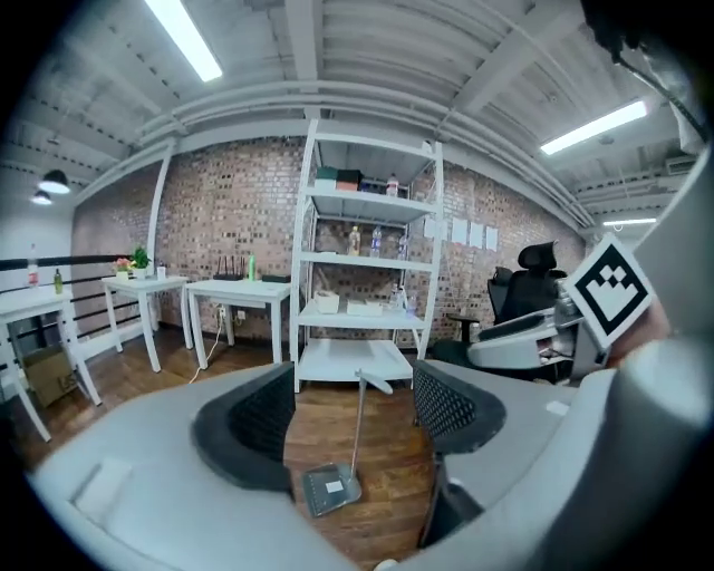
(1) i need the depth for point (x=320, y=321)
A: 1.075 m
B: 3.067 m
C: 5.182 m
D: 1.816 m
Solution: A
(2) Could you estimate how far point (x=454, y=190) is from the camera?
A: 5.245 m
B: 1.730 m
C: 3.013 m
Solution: B
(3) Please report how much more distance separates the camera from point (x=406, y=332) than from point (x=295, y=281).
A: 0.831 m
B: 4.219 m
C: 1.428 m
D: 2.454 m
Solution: A
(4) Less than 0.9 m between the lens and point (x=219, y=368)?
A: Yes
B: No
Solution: B
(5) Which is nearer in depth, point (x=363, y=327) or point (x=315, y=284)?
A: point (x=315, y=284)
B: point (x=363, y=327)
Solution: B
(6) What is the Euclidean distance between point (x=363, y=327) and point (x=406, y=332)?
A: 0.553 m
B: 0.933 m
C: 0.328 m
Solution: B
